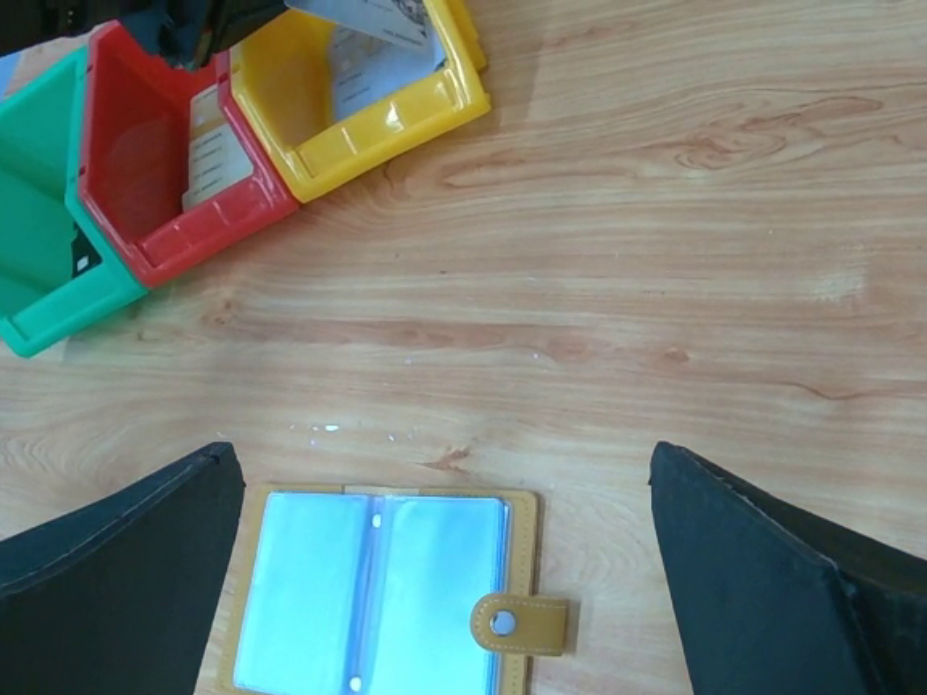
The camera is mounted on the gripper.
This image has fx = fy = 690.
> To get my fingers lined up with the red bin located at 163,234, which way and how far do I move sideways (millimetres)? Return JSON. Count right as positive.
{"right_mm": -163}
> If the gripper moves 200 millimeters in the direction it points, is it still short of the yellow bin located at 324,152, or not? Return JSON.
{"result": true}
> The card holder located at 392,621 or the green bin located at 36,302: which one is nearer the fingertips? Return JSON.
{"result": "card holder"}
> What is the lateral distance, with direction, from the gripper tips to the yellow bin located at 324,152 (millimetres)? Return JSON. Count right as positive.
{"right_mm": -59}
